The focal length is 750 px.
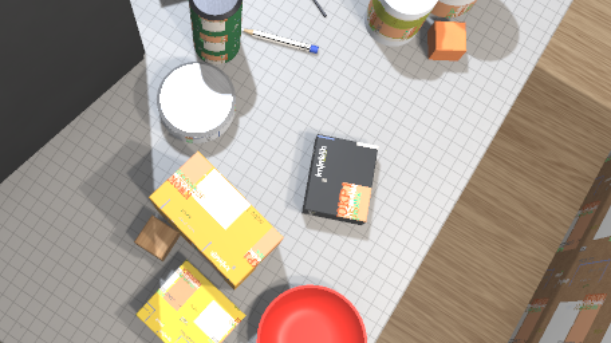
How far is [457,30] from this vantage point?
33.09 inches

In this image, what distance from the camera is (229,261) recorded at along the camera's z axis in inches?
28.22

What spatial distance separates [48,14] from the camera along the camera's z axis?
0.587m

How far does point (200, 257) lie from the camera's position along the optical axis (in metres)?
0.796

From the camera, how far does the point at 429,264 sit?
60.76 inches

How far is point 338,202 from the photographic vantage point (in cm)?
79.4

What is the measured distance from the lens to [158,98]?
0.791 metres
